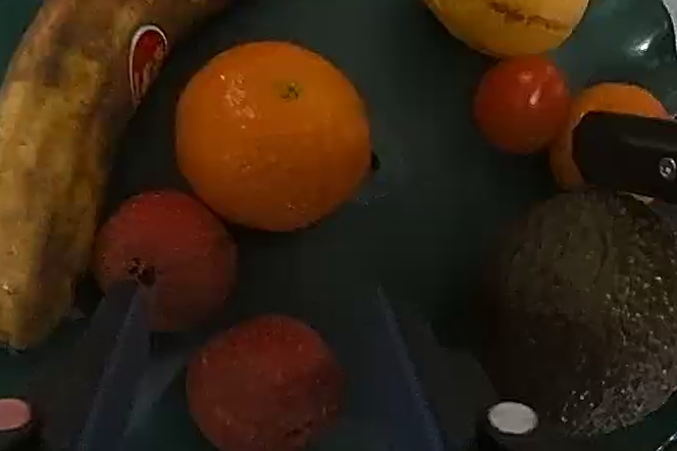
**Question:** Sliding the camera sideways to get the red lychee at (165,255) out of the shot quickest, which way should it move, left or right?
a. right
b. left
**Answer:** a

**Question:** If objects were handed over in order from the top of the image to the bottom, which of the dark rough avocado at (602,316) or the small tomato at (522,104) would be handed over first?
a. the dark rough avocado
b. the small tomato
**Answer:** b

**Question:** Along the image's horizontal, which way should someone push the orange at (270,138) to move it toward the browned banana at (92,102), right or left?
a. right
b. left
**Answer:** b

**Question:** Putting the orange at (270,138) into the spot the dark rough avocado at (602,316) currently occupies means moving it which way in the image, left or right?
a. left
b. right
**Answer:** b

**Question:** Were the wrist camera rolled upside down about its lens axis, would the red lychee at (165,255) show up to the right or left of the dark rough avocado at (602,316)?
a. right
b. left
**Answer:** a

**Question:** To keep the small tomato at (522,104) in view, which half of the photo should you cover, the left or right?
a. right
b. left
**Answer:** b

